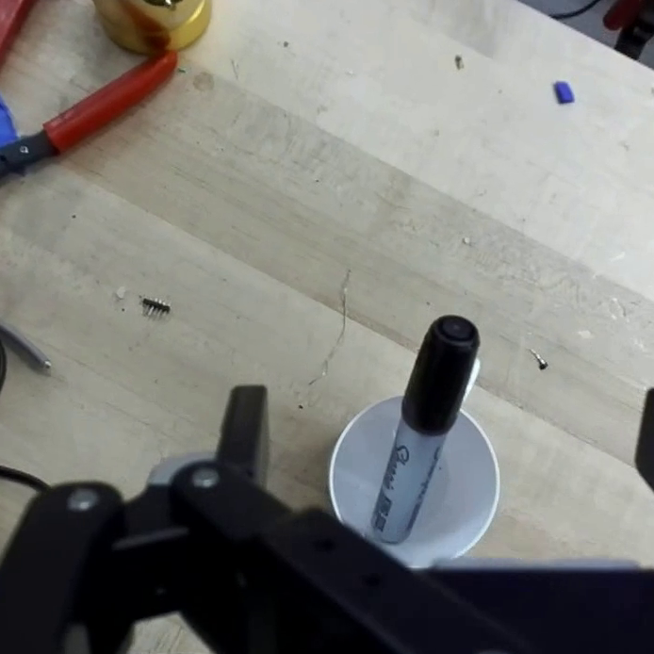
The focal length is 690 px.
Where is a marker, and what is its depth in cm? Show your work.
Location: (433, 399)
Edges: (400, 421), (445, 437)
Span in pixels = √((445 - 400)² + (437 - 421)²) = 48 px
True span ≈ 1.9 cm
Distance from the camera = focal length × true span / span in pixels = 690 × 1.9 / 48 = 27.3 cm
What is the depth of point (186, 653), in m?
0.350
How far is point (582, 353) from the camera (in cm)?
39.0
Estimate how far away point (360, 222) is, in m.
0.395
